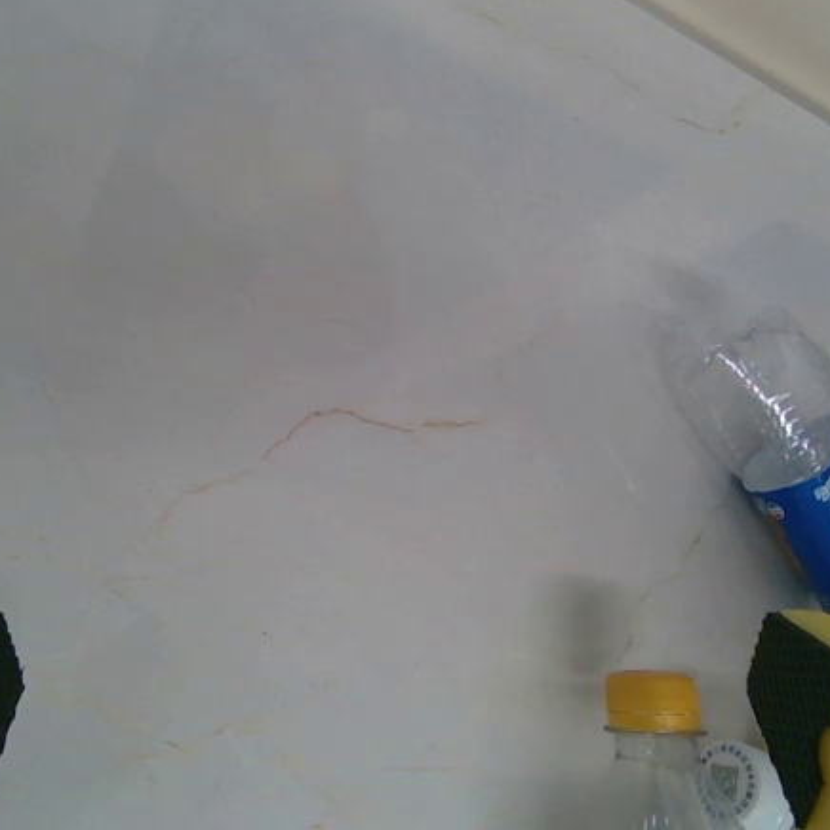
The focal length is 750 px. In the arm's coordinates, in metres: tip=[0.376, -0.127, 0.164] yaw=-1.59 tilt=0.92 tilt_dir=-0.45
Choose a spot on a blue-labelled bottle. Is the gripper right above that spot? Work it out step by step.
Blue-labelled bottle: at (813, 469)
Where the gripper would land: (133, 652)
Offset right in the picture ≈ 0.256 m
Offset up in the picture ≈ 0.069 m
Picture right, in the arm's axes = (cos(yaw), sin(yaw)) = (cos(-1.59), sin(-1.59)) = (-0.019, -1.000)
Picture up, in the arm's axes = (-sin(yaw), cos(yaw)) = (1.000, -0.019)
Move = offset right × picture right + offset up × picture up = 0.256 × (-0.019, -1.000) + 0.069 × (1.000, -0.019) = (0.064, -0.257) m
New position = tip + move = (0.376, -0.127) + (0.064, -0.257) = (0.440, -0.384) m
Distance to move = √(0.064² + (-0.257)²) = 0.265 m
Lined up (within 0.02 m)? 0.265 ≥ 0.02, so no
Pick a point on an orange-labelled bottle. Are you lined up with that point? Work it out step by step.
Orange-labelled bottle: at (653, 701)
Where the gripper would land: (133, 652)
Offset right in the picture ≈ 0.157 m
Offset up in the picture ≈ -0.016 m
Picture right, in the arm's axes = (cos(yaw), sin(yaw)) = (cos(-1.59), sin(-1.59)) = (-0.019, -1.000)
Picture up, in the arm's axes = (-sin(yaw), cos(yaw)) = (1.000, -0.019)
Move = offset right × picture right + offset up × picture up = 0.157 × (-0.019, -1.000) + (-0.016) × (1.000, -0.019) = (-0.019, -0.157) m
New position = tip + move = (0.376, -0.127) + (-0.019, -0.157) = (0.357, -0.284) m
Distance to move = √((-0.019)² + (-0.157)²) = 0.158 m
Lined up (within 0.02 m)? 0.158 ≥ 0.02, so no
